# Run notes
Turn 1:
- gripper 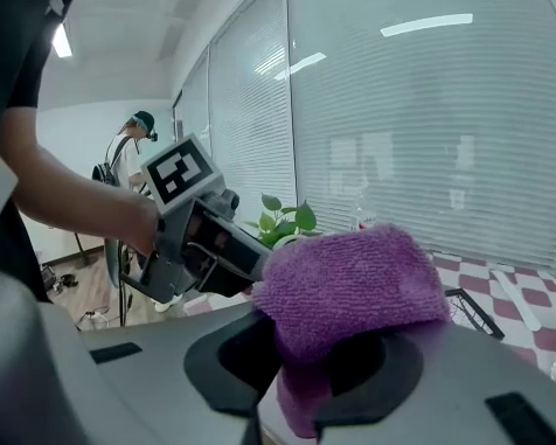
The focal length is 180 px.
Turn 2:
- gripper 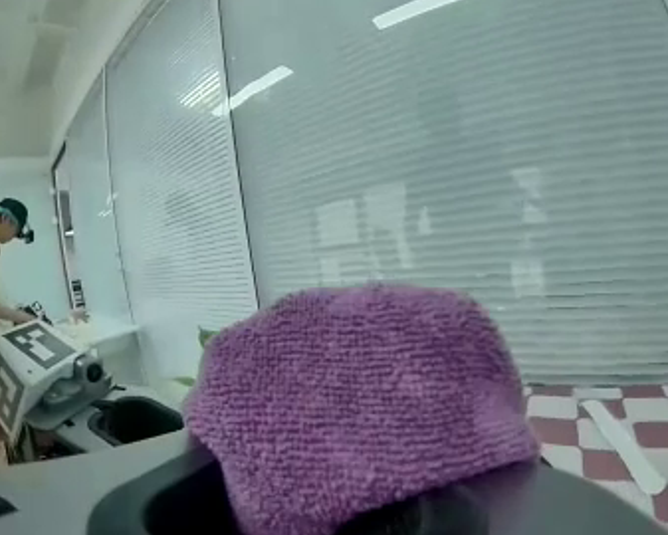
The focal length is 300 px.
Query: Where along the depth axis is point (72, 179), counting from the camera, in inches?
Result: 73.1 inches.
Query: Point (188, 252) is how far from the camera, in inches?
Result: 41.7 inches.
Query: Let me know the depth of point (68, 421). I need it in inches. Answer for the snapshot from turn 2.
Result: 6.5 inches.
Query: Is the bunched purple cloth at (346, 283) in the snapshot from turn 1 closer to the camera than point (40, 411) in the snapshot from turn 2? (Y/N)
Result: Y.
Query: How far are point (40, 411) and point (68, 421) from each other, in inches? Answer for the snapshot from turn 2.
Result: 0.9 inches.
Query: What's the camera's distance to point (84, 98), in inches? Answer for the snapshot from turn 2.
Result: 58.7 inches.
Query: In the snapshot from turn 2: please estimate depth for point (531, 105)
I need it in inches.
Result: 18.7 inches.
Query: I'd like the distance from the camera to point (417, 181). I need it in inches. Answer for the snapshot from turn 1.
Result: 17.7 inches.
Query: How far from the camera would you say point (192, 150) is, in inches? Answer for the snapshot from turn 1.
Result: 6.2 inches.
